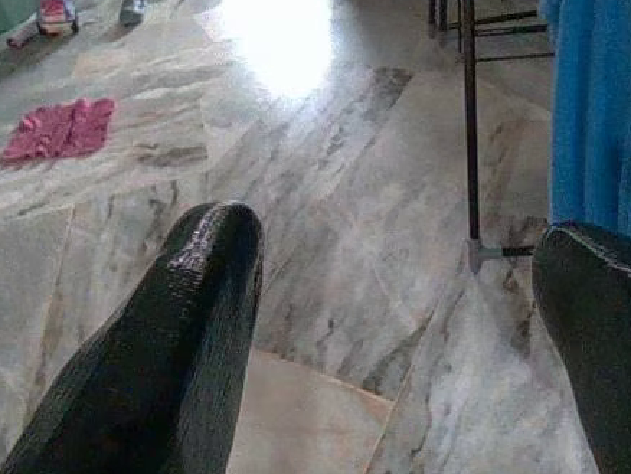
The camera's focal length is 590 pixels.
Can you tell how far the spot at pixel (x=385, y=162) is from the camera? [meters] 1.204
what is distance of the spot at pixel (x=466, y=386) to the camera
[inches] 33.5
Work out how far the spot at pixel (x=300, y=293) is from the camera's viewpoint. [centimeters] 101.5
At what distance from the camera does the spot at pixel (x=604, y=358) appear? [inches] 3.0
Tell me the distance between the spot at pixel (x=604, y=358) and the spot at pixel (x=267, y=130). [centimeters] 130.5
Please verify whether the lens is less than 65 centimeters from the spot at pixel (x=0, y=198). No
